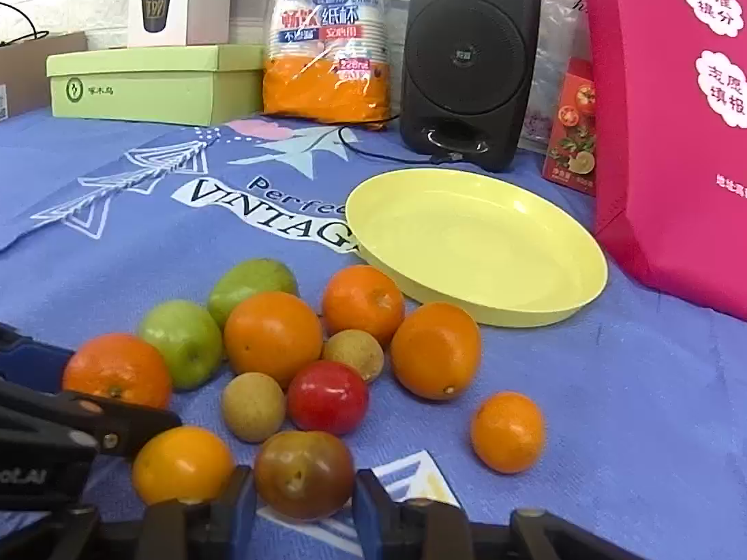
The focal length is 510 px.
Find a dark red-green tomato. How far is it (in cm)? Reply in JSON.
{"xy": [305, 473], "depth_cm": 13.2}
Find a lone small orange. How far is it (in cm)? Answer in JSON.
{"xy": [508, 432], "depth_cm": 18.2}
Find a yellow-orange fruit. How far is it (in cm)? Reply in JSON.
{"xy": [182, 464], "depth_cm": 15.3}
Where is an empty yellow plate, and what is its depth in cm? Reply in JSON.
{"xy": [583, 274], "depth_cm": 30.9}
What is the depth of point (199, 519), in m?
0.098
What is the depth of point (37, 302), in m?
0.263
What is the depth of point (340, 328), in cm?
24.0
